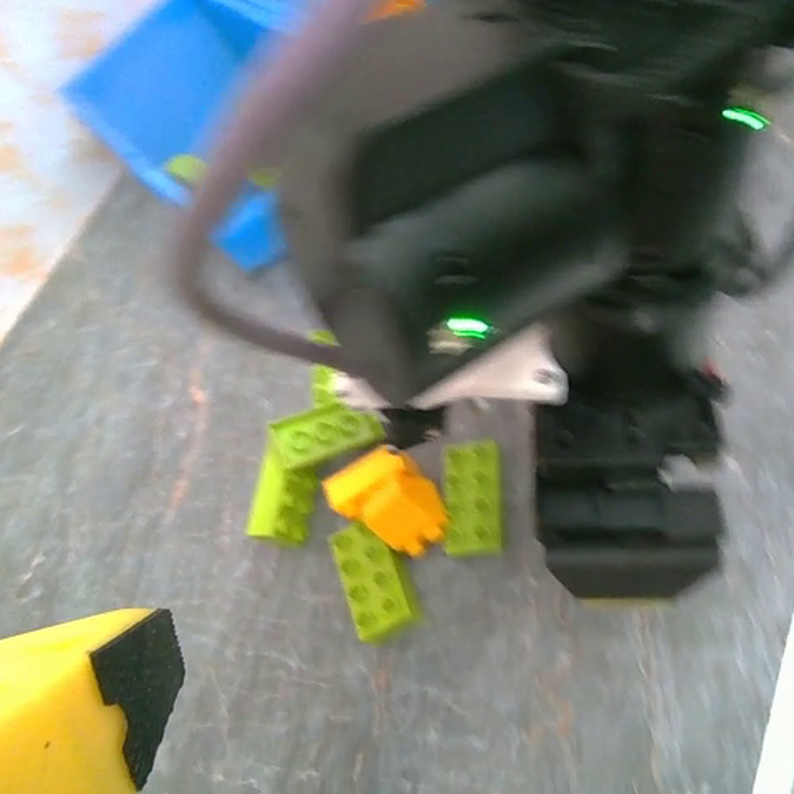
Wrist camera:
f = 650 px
gripper approach distance the orange brick at (386, 502): 22.4 cm
